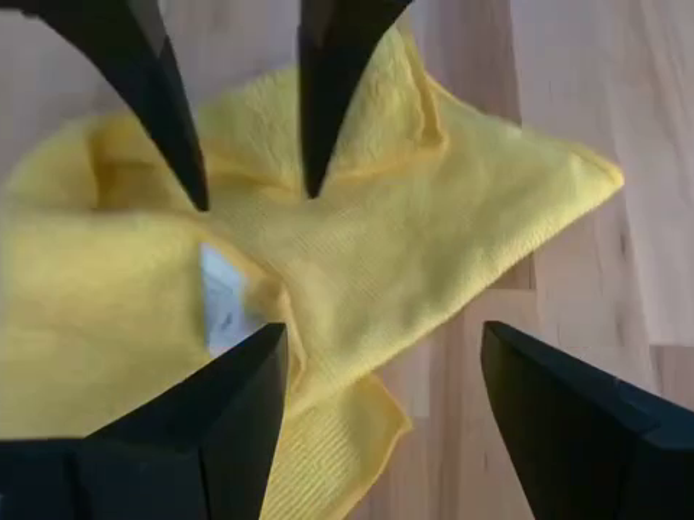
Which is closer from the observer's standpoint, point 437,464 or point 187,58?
point 437,464

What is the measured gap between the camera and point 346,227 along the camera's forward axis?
176 millimetres

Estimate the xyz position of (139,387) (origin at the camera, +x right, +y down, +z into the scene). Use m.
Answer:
(-0.065, 0.040, 0.146)

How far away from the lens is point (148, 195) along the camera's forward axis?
0.569ft

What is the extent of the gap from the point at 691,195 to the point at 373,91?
14.4 cm

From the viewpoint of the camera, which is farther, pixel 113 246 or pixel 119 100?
pixel 119 100

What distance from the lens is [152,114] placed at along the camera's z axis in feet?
0.376

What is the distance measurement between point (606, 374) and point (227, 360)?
6.4cm

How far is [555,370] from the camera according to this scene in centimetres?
7.8

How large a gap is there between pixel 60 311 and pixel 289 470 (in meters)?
0.091

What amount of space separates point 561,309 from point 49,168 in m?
0.194

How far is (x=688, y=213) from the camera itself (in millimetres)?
197

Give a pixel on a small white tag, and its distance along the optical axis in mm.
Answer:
(221, 306), 158 mm

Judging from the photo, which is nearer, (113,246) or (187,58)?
(113,246)

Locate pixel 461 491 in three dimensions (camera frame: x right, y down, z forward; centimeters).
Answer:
(3.7, 7.6, 15.2)

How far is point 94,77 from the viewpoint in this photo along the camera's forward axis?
195 millimetres

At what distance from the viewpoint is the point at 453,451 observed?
0.156 meters

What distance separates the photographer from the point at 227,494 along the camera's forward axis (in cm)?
6.7
